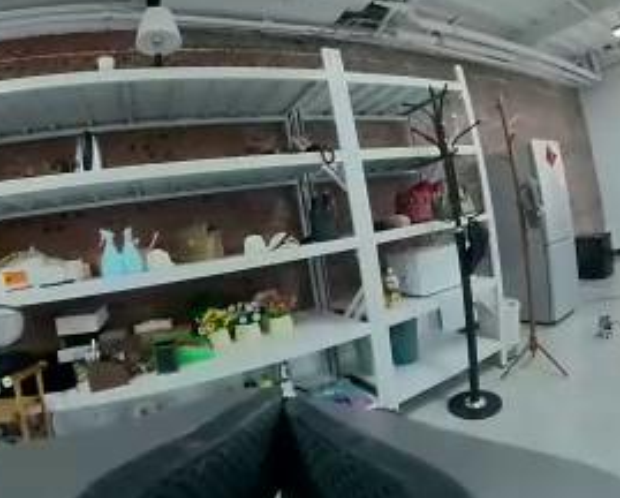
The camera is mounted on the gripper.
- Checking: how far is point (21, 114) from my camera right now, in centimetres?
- 127.4 centimetres
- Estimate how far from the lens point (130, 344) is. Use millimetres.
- 1473 millimetres
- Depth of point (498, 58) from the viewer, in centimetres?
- 304.6 centimetres
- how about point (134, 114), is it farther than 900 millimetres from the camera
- Yes
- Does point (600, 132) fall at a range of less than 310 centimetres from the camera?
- No
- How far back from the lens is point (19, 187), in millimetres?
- 1042 millimetres
